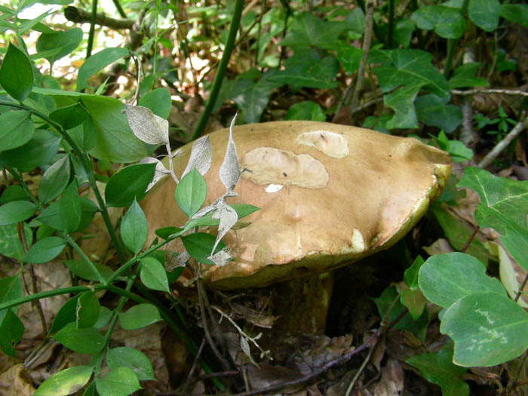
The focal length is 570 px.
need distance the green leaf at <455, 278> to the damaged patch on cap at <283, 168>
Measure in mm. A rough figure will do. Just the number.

110

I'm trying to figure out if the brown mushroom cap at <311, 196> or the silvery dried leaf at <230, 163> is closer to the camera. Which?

silvery dried leaf

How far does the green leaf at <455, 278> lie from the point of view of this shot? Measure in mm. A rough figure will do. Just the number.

246

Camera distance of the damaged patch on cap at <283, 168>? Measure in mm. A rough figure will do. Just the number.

312

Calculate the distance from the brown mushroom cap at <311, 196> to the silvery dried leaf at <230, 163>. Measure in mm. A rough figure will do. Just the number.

70

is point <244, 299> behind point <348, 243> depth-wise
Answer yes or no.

Yes.

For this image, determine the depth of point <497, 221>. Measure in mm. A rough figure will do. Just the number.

282

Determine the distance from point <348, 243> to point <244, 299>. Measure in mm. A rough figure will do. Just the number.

85

